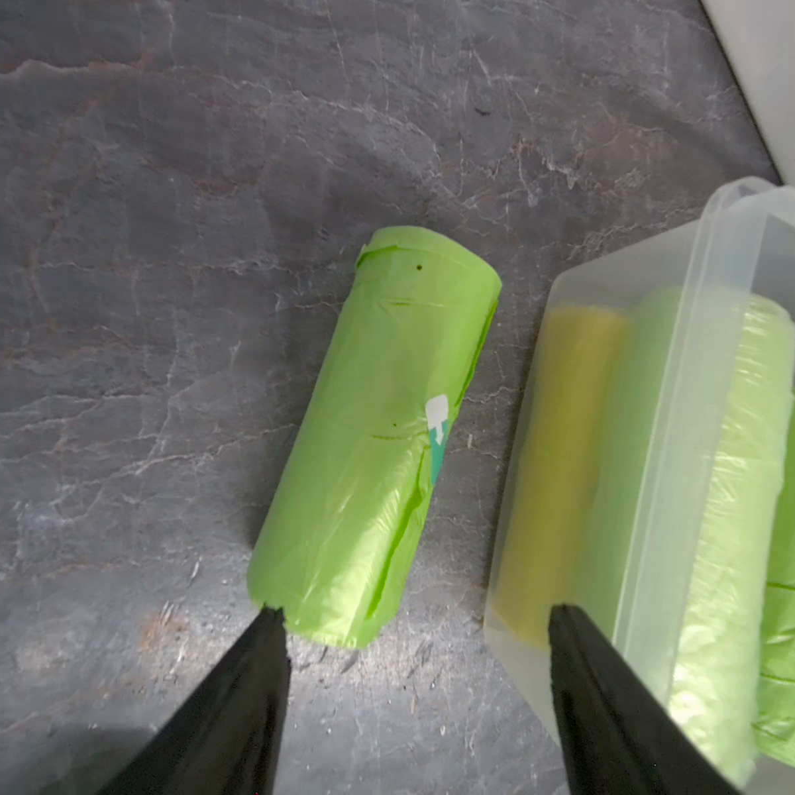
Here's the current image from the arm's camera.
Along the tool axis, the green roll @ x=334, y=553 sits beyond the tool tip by 3.6 centimetres.
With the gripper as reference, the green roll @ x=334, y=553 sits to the left.
